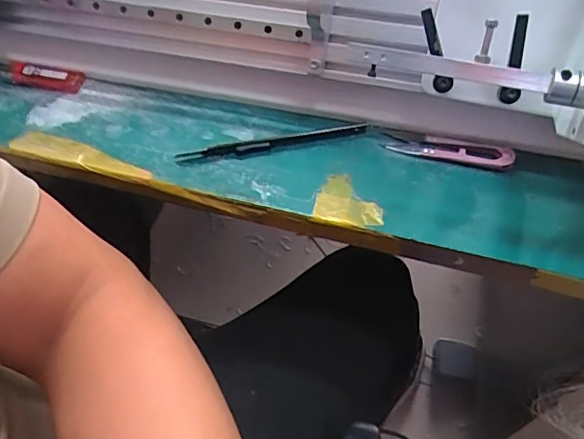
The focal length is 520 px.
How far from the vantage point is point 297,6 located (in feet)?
1.302

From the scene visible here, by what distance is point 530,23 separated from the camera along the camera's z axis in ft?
1.130

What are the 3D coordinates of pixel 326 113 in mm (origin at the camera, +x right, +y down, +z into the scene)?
(29, -90, 443)

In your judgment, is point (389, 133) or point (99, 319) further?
point (389, 133)

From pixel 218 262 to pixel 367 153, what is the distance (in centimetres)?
94.2

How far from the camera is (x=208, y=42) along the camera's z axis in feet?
1.408

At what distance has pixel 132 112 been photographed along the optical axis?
18.16 inches

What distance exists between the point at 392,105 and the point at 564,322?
727 mm

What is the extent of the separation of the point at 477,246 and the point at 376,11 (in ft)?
0.638

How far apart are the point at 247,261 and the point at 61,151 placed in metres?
0.861

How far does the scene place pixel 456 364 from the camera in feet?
3.406

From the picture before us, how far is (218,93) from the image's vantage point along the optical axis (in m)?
0.457

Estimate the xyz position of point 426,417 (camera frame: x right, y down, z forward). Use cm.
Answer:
(26.0, 38.4, 100.4)

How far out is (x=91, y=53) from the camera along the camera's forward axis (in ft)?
1.499

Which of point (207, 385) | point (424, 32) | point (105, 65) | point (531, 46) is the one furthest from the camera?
point (105, 65)

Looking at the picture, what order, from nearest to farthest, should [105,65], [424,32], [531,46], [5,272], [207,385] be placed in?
[5,272] < [207,385] < [531,46] < [424,32] < [105,65]

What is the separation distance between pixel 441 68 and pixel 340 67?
12.4cm

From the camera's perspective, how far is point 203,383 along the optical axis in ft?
0.921

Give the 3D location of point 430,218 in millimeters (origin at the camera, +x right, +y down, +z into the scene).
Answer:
(102, -1, 383)

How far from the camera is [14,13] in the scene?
1.492 feet

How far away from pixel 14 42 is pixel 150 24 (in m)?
0.142

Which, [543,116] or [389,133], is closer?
[543,116]
